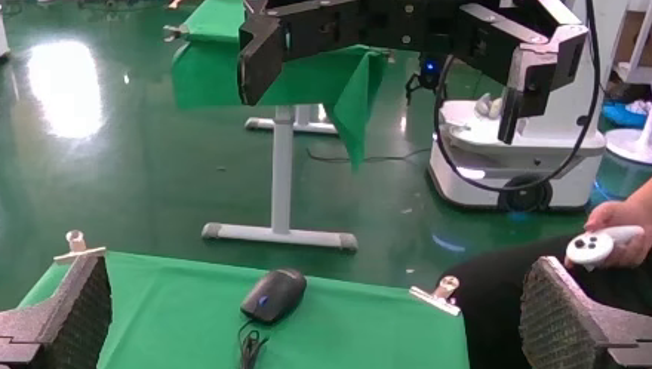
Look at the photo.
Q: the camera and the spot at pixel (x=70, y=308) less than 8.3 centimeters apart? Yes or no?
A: no
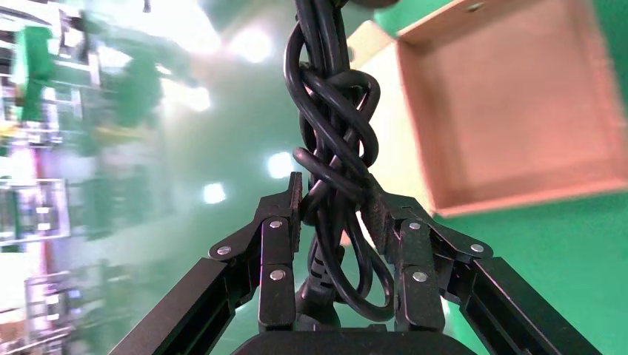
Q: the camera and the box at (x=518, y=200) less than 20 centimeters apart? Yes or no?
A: no
